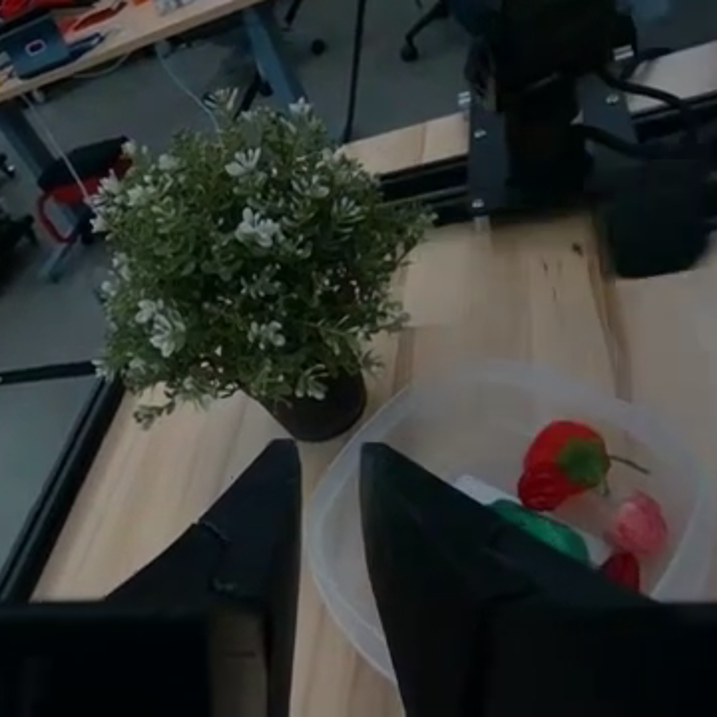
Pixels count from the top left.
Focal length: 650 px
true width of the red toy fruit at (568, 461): 0.045 metres
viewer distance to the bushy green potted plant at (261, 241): 0.303 metres
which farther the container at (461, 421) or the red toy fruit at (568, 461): the container
